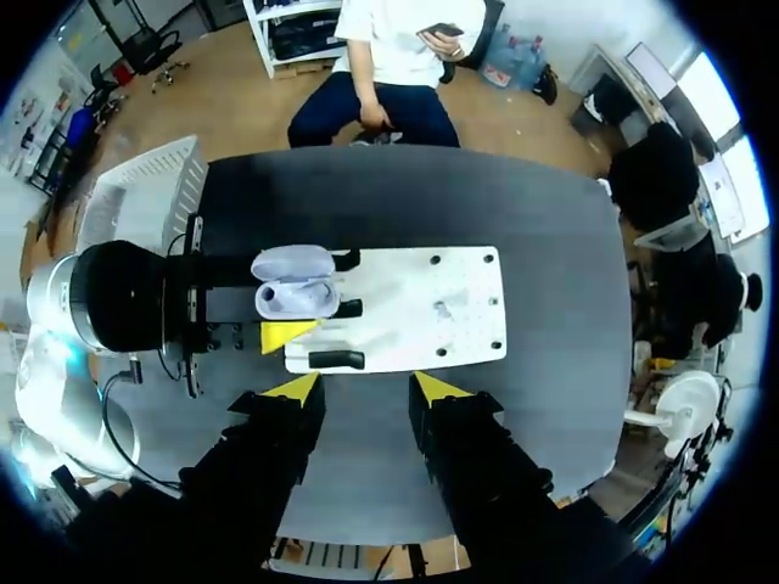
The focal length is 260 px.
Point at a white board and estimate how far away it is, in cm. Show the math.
Pixel: (433, 310)
Opposite edges: (393, 250), (396, 370)
Size in the image = sqrt((396 - 393)^2 + (370 - 250)^2) = 120 px
True size: about 15.6 cm
Distance = focal length * true size / size in the image = 260 * 15.6 / 120 = 33.8 cm
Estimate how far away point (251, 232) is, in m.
0.347
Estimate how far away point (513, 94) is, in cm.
134.2
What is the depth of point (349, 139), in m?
1.236
